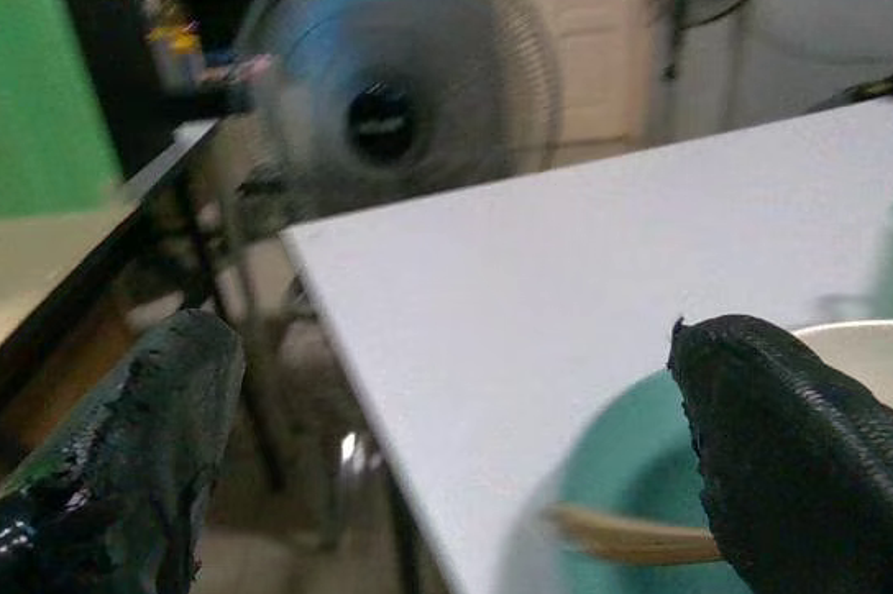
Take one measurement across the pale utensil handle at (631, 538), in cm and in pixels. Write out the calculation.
Physical span: about 1.4 cm
Opposite edges: (627, 563), (635, 520)
Span in the image = sqrt((635 - 627)^2 + (563 - 520)^2) = 44 px
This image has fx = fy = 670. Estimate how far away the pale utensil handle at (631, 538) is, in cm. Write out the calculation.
Depth = focal length * physical span / span in the image = 670 * 1.4 / 44 = 21.3 cm
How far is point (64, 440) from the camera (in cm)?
6.5
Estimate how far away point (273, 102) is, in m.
0.882
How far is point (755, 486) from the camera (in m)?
0.079
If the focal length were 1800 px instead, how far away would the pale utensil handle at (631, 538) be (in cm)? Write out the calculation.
Depth = focal length * physical span / span in the image = 1800 * 1.4 / 44 = 57.3 cm
